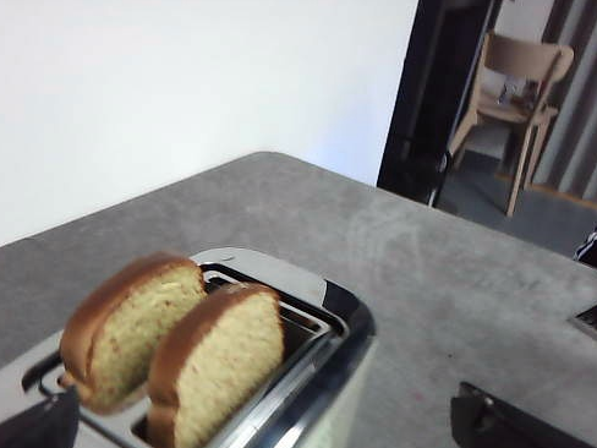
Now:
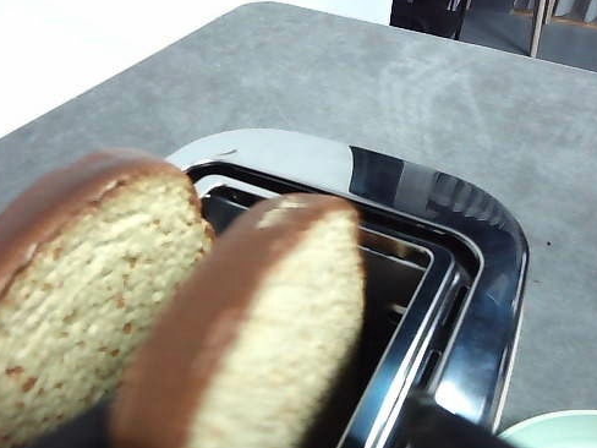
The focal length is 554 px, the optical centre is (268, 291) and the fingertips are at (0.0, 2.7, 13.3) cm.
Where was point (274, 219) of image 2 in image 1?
[235, 290]
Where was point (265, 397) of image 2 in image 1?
[219, 368]
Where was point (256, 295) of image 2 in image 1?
[220, 317]
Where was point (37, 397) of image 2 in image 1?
[117, 357]
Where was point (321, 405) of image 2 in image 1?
[248, 393]
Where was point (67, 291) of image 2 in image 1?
[140, 311]
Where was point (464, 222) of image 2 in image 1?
[344, 314]
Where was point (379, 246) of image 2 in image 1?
[299, 321]
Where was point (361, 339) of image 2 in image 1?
[277, 366]
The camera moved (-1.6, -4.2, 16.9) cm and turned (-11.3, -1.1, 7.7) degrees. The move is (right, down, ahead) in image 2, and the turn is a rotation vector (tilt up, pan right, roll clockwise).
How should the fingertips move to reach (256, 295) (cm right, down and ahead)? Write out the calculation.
Same point in image 1: (220, 317)
Lens distortion: small
Corrected for the turn = (220, 317) rotated by (11.3, 1.1, -7.7) degrees = (227, 213)
Parallax in y = 213 - 295 = -82 px
Pixels from centre = 213 - 291 = -78 px
Depth = (focal length * move down - pixels from centre * move ahead) / parallax = (554 * (-4.2) - (-78) * 16.9) / (-82) = (-2326.8 - (-1318.2)) / (-82) = -1008.6 / (-82) = 12.3 cm
Right of the camera = (x - centre x) * depth / focal length = (256 - 268) * 12.3 / 554 = -0.3 cm
Down from the camera = (y - centre y) * depth / focal length = (295 - 291) * 12.3 / 554 = 0.1 cm
From the fingertips = (right, down, depth) - fingertips = (-0.3, 0.1, 12.3) - (0.0, 2.7, 13.3) = (-0.3, -2.6, -1.0) cm
Between the fingers? no
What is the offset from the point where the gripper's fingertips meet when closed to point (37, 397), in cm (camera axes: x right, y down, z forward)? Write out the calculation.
Same point in image 1: (117, 357)
Lens distortion: small
Corrected for the turn = (117, 357) rotated by (11.3, 1.1, -7.7) degrees = (132, 266)
Parallax in y = 266 - 397 = -131 px
Pixels from centre = 266 - 291 = -25 px
Depth = (focal length * move down - pixels from centre * move ahead) / parallax = (554 * (-4.2) - (-25) * 16.9) / (-131) = (-2326.8 - (-422.5)) / (-131) = -1904.3 / (-131) = 14.5 cm
Right of the camera = (x - centre x) * depth / focal length = (37 - 268) * 14.5 / 554 = -6.0 cm
Down from the camera = (y - centre y) * depth / focal length = (397 - 291) * 14.5 / 554 = 2.8 cm
From the fingertips = (right, down, depth) - fingertips = (-6.0, 2.8, 14.5) - (0.0, 2.7, 13.3) = (-6.0, 0.1, 1.2) cm
Between the fingers? no
